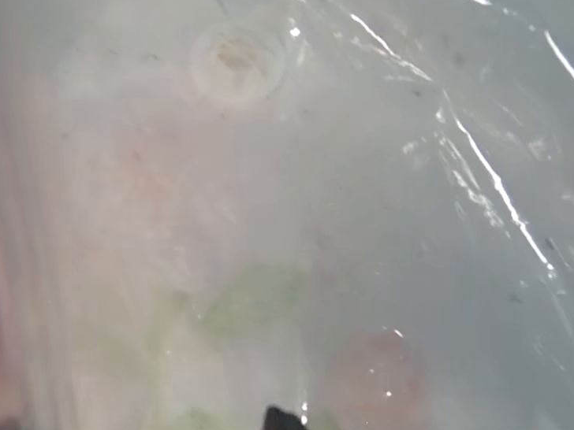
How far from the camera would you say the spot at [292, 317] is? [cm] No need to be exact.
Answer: About 28 centimetres.
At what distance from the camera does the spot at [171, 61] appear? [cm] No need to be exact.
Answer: About 31 centimetres.
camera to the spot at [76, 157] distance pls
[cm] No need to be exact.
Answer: About 28 centimetres.
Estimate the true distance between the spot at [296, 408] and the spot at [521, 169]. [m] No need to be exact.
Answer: About 0.16 metres.
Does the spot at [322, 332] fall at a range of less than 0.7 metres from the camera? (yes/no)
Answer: Yes.
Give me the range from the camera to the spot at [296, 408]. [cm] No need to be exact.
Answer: About 27 centimetres.
